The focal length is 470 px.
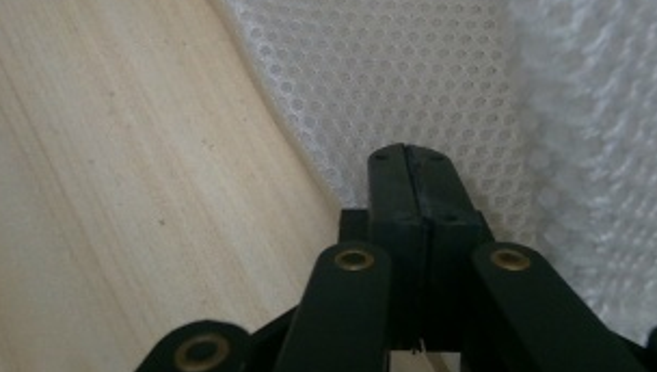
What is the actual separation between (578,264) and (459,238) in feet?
0.140

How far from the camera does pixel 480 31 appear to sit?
0.099 m

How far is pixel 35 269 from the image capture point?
0.118 metres

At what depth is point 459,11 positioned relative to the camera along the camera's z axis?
0.101 meters

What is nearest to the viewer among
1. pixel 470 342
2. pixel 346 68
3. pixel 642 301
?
pixel 470 342

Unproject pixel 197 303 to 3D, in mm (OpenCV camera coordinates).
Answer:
(-30, 27, 114)

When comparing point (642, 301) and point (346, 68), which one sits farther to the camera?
point (346, 68)

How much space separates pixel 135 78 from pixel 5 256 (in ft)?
0.171

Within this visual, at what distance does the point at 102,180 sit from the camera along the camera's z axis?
0.391 feet

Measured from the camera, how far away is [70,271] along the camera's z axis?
11.7 cm

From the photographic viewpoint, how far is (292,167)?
116 millimetres

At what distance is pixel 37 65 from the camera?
0.408 ft

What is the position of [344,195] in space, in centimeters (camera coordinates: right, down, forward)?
(0.4, 0.2, 11.0)

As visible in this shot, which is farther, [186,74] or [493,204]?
[186,74]

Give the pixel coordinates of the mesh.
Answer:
(426,18)

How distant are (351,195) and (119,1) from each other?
8.0 centimetres

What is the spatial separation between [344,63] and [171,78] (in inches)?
1.75

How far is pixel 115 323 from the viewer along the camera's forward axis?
115mm
